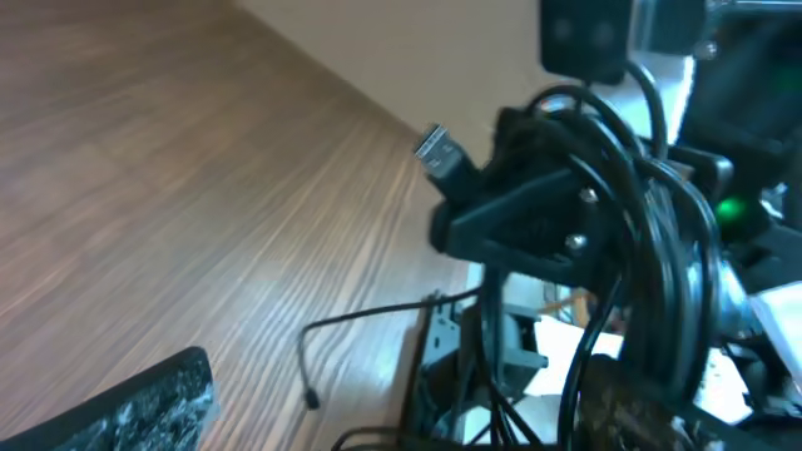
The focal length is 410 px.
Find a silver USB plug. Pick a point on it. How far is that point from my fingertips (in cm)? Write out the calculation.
Where the fingertips would meet: at (397, 370), depth ≈ 9.5 cm
Silver USB plug: at (439, 150), depth ≈ 14.9 cm
Ahead = object depth − fingertip depth = 14.9 − 9.5 = 5.4 cm
Right of the fingertips ≈ 1.5 cm
Down from the fingertips ≈ -6.2 cm
Straight-line distance = √(ahead² + right² + down²) = √(5.4² + 1.5² + (-6.2)²) = 8.4 cm
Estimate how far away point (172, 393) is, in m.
0.079
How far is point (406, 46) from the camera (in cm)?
77.5
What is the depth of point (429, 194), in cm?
74.7
